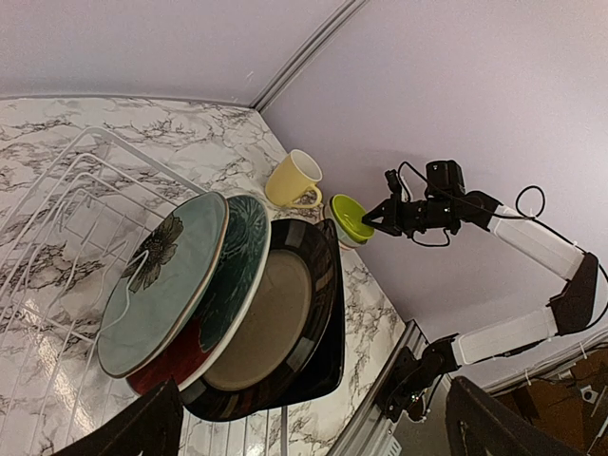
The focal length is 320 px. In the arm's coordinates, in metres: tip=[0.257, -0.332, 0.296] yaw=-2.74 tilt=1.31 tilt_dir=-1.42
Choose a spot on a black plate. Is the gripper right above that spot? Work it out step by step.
Black plate: pixel (207, 403)
Where the gripper would land: (125, 437)
Offset right in the image: about 0.051 m
Offset up in the image: about 0.044 m
Image right, in the arm's axes = (cos(yaw), sin(yaw)) = (cos(-2.74), sin(-2.74)) = (-0.920, -0.391)
Image up, in the arm's axes = (-sin(yaw), cos(yaw)) = (0.391, -0.920)
Move = offset right * image right + offset up * image up = 0.051 * (-0.920, -0.391) + 0.044 * (0.391, -0.920) = (-0.030, -0.060) m
Goal = tip + move = (0.257, -0.332) + (-0.030, -0.060) = (0.227, -0.392) m
Length of the move = sqrt((-0.030)^2 + (-0.060)^2) = 0.067 m
Lined up (within 0.02 m)? 0.067 >= 0.02, so no
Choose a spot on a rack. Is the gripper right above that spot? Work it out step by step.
Rack: pixel (70, 237)
Where the gripper would land: (125, 437)
Offset right in the image: about -0.139 m
Offset up in the image: about 0.197 m
Image right, in the arm's axes = (cos(yaw), sin(yaw)) = (cos(-2.74), sin(-2.74)) = (-0.920, -0.391)
Image up, in the arm's axes = (-sin(yaw), cos(yaw)) = (0.391, -0.920)
Move = offset right * image right + offset up * image up = -0.139 * (-0.920, -0.391) + 0.197 * (0.391, -0.920) = (0.205, -0.127) m
Goal = tip + move = (0.257, -0.332) + (0.205, -0.127) = (0.462, -0.459) m
Length of the move = sqrt(0.205^2 + (-0.127)^2) = 0.241 m
Lined up (within 0.02 m)? 0.241 >= 0.02, so no
